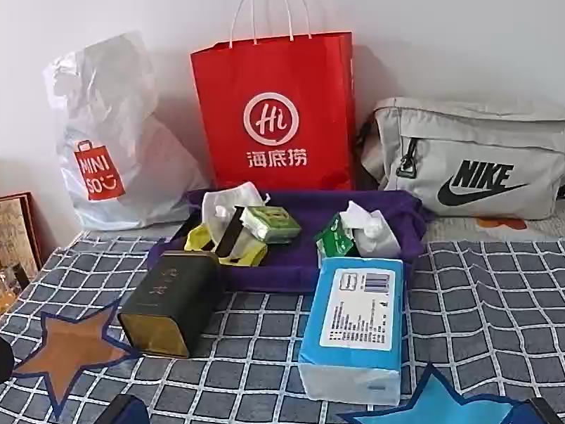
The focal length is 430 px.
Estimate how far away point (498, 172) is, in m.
0.606
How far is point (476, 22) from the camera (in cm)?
60.8
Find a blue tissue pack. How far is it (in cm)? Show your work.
Location: (355, 325)
Opposite edges: (306, 328), (402, 332)
Size in the image = sqrt((402 - 306)^2 + (332 - 328)^2) = 96 px
True size ≈ 8.9 cm
Distance = focal length * true size / size in the image = 430 * 8.9 / 96 = 39.9 cm
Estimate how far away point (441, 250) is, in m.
0.582
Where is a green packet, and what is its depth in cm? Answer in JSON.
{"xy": [335, 239], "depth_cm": 56.1}
